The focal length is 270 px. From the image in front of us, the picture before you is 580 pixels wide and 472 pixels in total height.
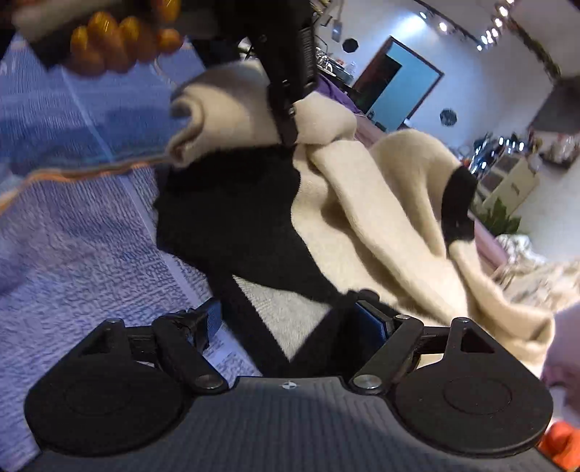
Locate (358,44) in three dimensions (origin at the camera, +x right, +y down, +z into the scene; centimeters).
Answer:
(119.2, -358.8, 395.9)

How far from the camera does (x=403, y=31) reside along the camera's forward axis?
355.8 cm

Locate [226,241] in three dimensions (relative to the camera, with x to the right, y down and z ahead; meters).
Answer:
(-0.041, 0.001, 0.162)

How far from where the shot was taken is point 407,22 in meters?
3.44

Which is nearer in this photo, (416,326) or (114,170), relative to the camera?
(416,326)

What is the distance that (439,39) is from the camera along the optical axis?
3375 millimetres

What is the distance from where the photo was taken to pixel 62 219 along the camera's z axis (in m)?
0.11

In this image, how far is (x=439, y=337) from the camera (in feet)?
0.26

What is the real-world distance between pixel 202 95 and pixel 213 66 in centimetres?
5.5

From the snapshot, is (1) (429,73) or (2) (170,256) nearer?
(2) (170,256)

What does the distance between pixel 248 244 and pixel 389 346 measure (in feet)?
0.37

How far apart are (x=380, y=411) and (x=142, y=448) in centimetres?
4.8

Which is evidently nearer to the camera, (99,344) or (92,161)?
(99,344)

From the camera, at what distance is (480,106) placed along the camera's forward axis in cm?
356.3

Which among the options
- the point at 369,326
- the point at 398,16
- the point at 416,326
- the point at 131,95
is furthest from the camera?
the point at 398,16

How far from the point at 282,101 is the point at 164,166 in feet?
0.34

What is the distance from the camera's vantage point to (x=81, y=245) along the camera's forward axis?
113 millimetres

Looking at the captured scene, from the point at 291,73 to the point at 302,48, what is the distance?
0.02 metres

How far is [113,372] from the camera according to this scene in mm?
51

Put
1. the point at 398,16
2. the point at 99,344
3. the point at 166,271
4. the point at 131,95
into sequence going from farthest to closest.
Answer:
the point at 398,16 → the point at 131,95 → the point at 166,271 → the point at 99,344

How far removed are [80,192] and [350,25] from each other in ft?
18.16

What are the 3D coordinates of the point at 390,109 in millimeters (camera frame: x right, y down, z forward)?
(1783, -2402, 4386)

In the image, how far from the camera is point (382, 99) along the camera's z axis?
436.0 cm
